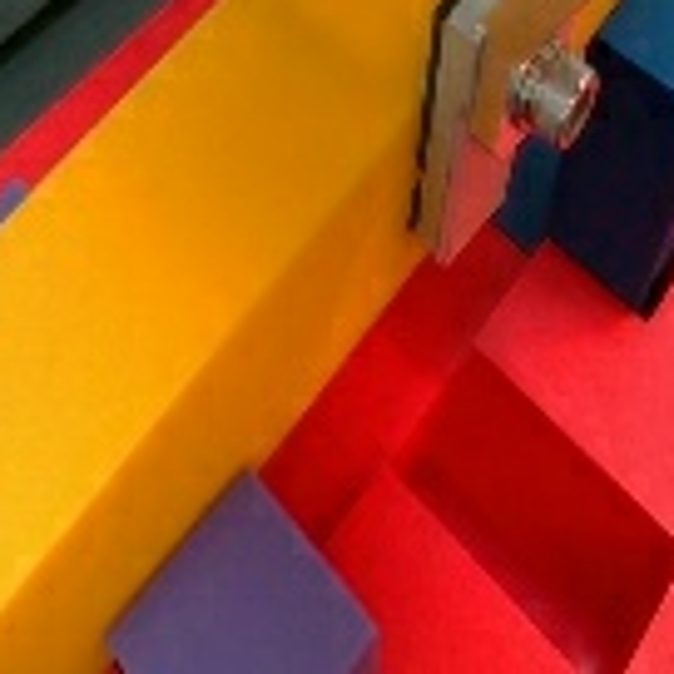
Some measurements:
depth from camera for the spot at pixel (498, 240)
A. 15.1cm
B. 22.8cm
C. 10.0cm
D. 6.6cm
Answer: B. 22.8cm
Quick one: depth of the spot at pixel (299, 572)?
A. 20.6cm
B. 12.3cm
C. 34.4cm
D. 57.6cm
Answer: B. 12.3cm
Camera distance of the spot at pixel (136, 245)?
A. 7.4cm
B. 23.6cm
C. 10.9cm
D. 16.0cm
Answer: C. 10.9cm
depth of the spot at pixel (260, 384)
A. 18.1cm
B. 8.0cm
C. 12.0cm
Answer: C. 12.0cm
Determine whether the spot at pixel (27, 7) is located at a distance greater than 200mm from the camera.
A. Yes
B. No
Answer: A. Yes
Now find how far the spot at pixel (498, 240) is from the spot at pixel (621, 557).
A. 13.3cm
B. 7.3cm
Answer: B. 7.3cm
